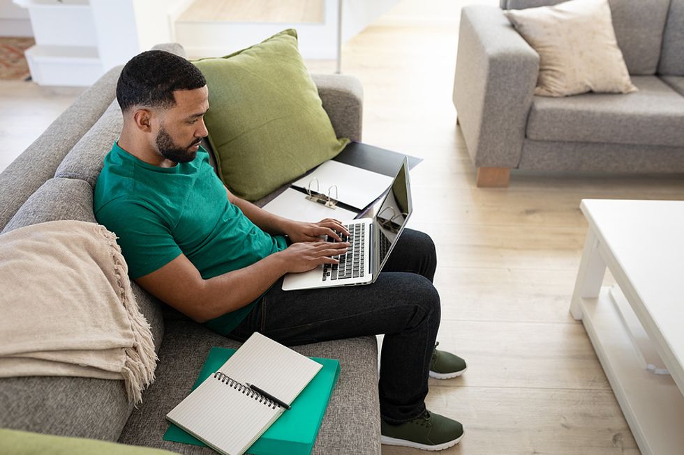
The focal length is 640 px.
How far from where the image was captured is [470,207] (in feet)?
9.27

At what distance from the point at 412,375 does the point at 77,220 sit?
868 millimetres

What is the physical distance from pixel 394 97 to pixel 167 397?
112 inches

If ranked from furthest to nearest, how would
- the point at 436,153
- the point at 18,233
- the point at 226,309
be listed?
the point at 436,153, the point at 226,309, the point at 18,233

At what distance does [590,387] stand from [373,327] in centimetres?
83

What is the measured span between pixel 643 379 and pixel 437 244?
94 centimetres

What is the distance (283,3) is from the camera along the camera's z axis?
4.63m

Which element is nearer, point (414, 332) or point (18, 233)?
point (18, 233)

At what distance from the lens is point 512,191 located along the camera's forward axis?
2.96 meters

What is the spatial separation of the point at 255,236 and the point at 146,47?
256cm

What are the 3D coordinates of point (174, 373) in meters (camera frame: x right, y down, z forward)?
(-0.38, 0.33, 1.44)

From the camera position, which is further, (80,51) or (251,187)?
(80,51)

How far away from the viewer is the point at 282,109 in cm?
207

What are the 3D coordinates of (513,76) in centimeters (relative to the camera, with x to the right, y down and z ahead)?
(72, -64, 268)

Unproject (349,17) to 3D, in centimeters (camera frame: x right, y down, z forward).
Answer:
(5, -140, 423)

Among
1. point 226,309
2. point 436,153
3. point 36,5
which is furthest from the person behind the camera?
point 36,5

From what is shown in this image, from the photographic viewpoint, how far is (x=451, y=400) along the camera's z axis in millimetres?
1884

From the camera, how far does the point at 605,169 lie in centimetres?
290

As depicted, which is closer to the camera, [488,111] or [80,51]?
[488,111]

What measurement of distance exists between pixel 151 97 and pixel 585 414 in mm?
1466

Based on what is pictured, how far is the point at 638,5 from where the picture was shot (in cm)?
303

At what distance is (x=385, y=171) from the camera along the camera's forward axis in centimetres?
219

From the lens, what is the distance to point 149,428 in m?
1.31
